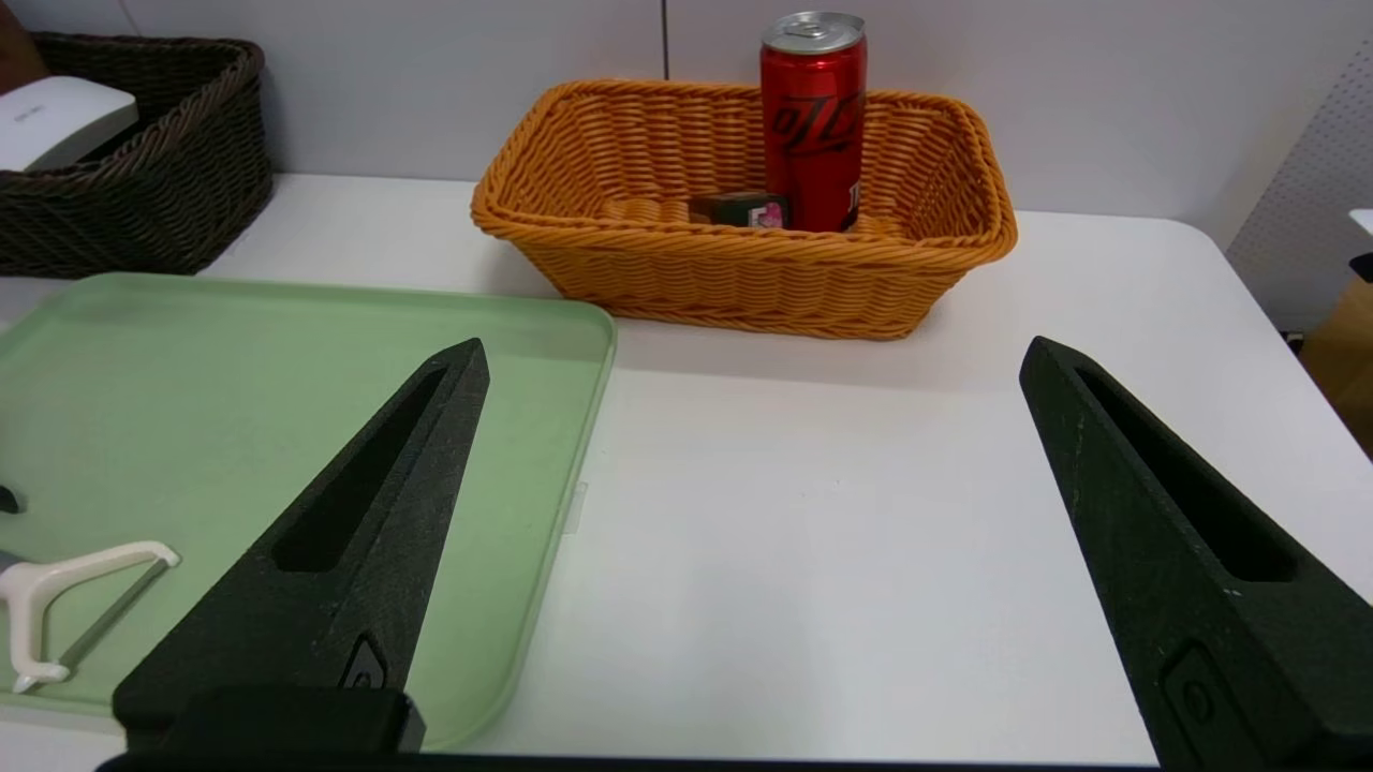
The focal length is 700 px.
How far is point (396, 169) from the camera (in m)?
0.579
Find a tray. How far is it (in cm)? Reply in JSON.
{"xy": [193, 387], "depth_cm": 40.3}
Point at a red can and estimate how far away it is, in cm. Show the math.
Pixel: (812, 41)
Endpoints: (765, 121), (861, 121)
Span in pixels = 861 − 765 = 96 px
True span ≈ 5.1 cm
Distance = focal length × true span / span in pixels = 700 × 5.1 / 96 = 37.2 cm
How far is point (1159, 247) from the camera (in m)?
0.501
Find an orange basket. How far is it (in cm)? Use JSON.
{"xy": [626, 146], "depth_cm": 51.0}
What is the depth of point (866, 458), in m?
0.362
